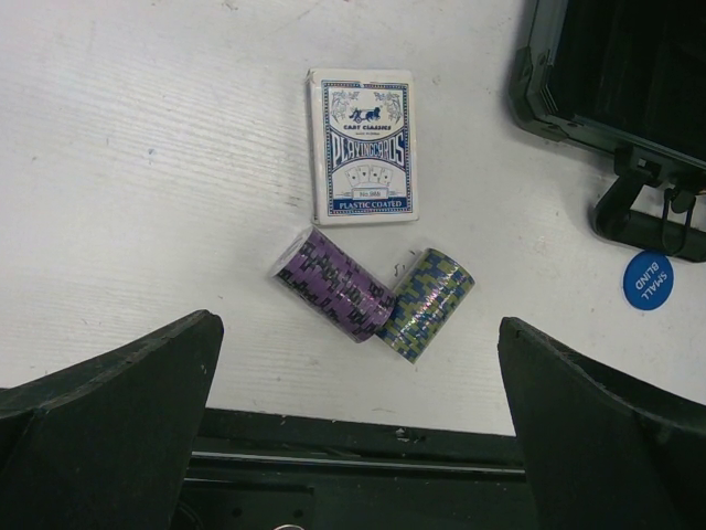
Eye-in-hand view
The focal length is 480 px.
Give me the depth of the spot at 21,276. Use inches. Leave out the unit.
10.7

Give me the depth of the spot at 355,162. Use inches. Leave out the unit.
11.6

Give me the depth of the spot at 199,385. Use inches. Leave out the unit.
5.3

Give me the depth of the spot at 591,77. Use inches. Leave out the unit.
12.2

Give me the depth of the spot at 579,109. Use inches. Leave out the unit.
11.5

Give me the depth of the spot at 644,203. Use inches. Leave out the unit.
14.5

